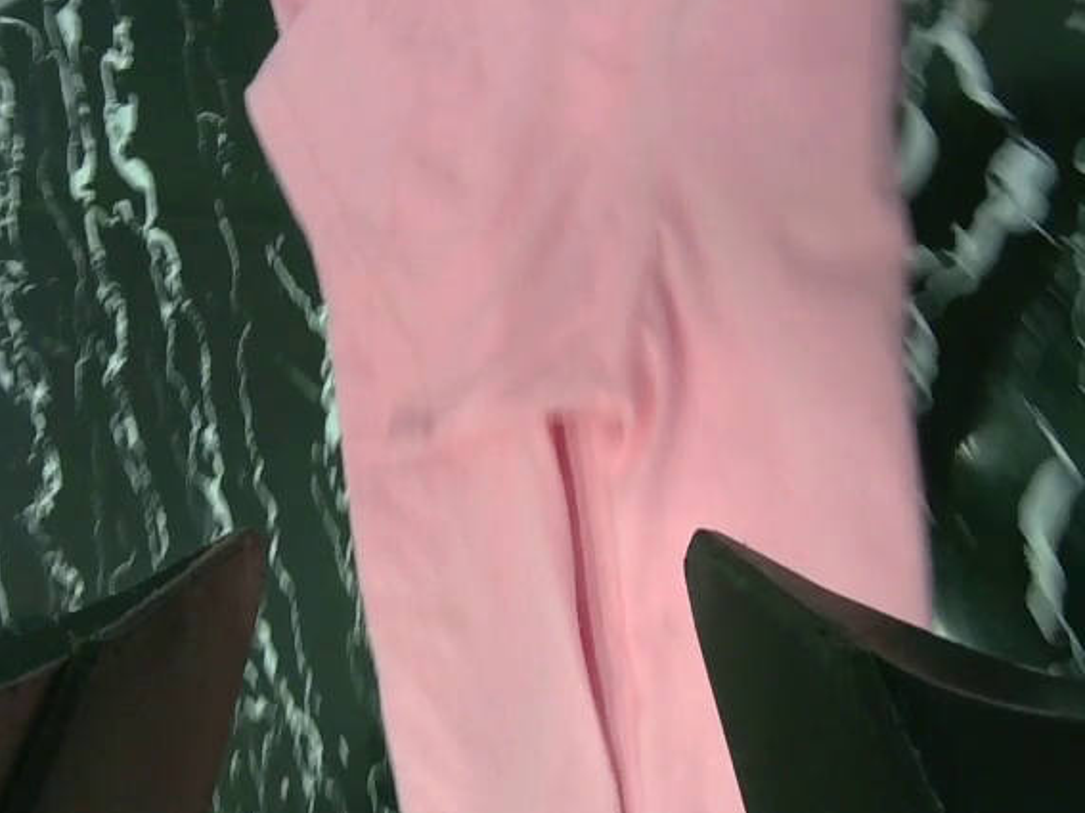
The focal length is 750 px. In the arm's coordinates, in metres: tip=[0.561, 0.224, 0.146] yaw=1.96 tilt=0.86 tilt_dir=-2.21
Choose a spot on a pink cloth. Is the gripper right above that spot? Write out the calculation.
Pink cloth: at (597, 213)
Spot straight below the gripper: (668, 454)
Offset right in the image ≈ -0.025 m
Offset up in the image ≈ 0.083 m
Image right, in the arm's axes = (cos(yaw), sin(yaw)) = (cos(1.96), sin(1.96)) = (-0.379, 0.925)
Image up, in the arm's axes = (-sin(yaw), cos(yaw)) = (-0.925, -0.379)
Move = offset right × image right + offset up × image up = -0.025 × (-0.379, 0.925) + 0.083 × (-0.925, -0.379) = (-0.067, -0.055) m
New position = tip + move = (0.561, 0.224) + (-0.067, -0.055) = (0.494, 0.169) m
Distance to move = √((-0.067)² + (-0.055)²) = 0.087 m
Lined up (within 0.02 m)? 0.087 ≥ 0.02, so no
